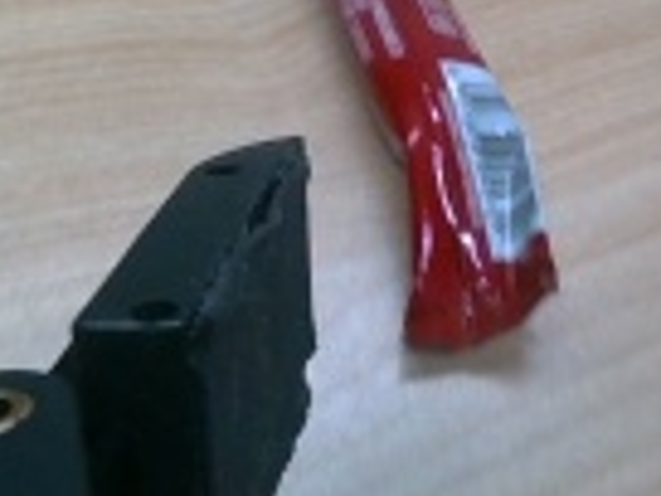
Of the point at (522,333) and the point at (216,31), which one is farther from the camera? The point at (216,31)
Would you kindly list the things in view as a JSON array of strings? ["red wrapper with a pale striped label", "black gripper part", "light wood-grain surface"]
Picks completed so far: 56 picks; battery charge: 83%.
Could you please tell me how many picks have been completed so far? So far, 56 picks have been completed.
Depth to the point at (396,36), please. Around 171 mm
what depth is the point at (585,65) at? Around 185 mm
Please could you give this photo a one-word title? Wrapper
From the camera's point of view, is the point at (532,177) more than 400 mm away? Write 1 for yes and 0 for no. 0
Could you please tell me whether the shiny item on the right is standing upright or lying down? The shiny item is lying down.
